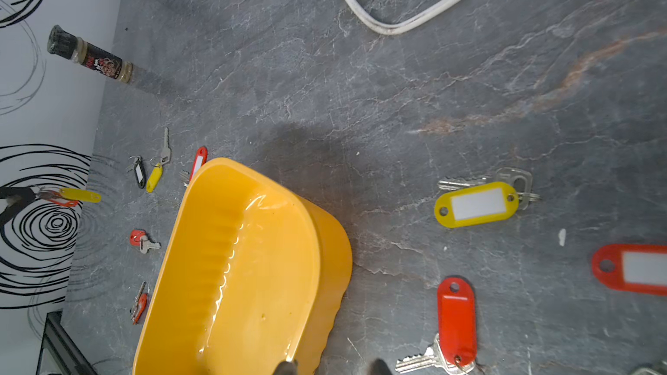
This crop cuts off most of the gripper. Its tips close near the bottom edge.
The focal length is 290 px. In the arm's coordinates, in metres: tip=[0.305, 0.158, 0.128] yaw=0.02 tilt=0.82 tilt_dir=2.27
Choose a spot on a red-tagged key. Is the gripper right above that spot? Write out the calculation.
Red-tagged key: at (456, 297)
Spot straight below the gripper: (434, 307)
Offset right in the image ≈ 0.013 m
Offset up in the image ≈ 0.008 m
Image right, in the arm's axes = (cos(yaw), sin(yaw)) = (cos(0.02), sin(0.02)) = (1.000, 0.020)
Image up, in the arm's axes = (-sin(yaw), cos(yaw)) = (-0.020, 1.000)
Move = offset right * image right + offset up * image up = 0.013 * (1.000, 0.020) + 0.008 * (-0.020, 1.000) = (0.013, 0.008) m
Goal = tip + move = (0.305, 0.158) + (0.013, 0.008) = (0.318, 0.166) m
Distance to move = sqrt(0.013^2 + 0.008^2) = 0.015 m
Lined up (within 0.02 m)? 0.015 < 0.02, so yes
